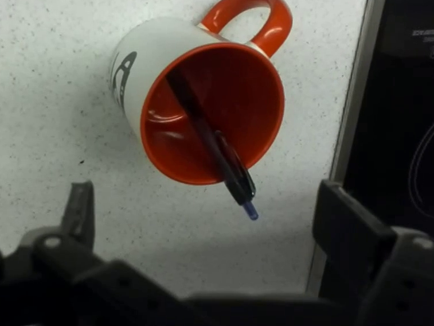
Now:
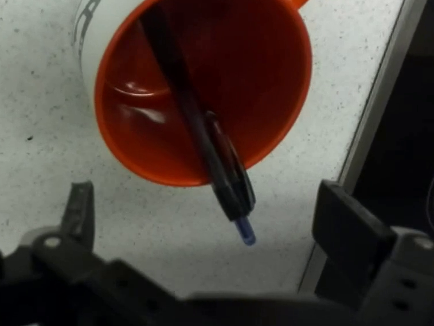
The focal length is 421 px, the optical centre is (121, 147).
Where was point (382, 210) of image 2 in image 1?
[374, 201]
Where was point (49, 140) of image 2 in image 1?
[96, 162]
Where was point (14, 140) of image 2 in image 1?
[70, 164]
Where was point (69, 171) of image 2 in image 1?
[112, 185]
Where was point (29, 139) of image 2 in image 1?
[81, 162]
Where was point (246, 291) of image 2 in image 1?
[265, 275]
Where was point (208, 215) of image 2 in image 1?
[226, 212]
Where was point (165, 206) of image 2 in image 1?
[191, 208]
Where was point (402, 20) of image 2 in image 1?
[361, 45]
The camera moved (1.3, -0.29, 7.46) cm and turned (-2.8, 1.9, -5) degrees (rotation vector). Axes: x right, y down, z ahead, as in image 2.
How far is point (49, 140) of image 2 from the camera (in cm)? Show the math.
In image 1: (96, 162)
Lens distortion: small
Corrected for the turn = (96, 162) rotated by (2.8, -1.9, 5) degrees = (82, 139)
Shift in x = 82 - 49 = 33 px
Pixels from centre = 82 - 121 = -39 px
Depth = (focal length × move right - pixels from centre × move ahead) / shift = (421 × 1.3 - (-39) × 7.46) / 33 = (547.3 - (-290.94)) / 33 = 838.24 / 33 = 25.4 cm
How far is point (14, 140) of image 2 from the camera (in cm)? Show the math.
In image 1: (70, 164)
Lens distortion: small
Corrected for the turn = (70, 164) rotated by (2.8, -1.9, 5) degrees = (55, 138)
Shift in x = 55 - 14 = 41 px
Pixels from centre = 55 - 121 = -66 px
Depth = (focal length × move right - pixels from centre × move ahead) / shift = (421 × 1.3 - (-66) × 7.46) / 41 = (547.3 - (-492.36)) / 41 = 1039.66 / 41 = 25.4 cm
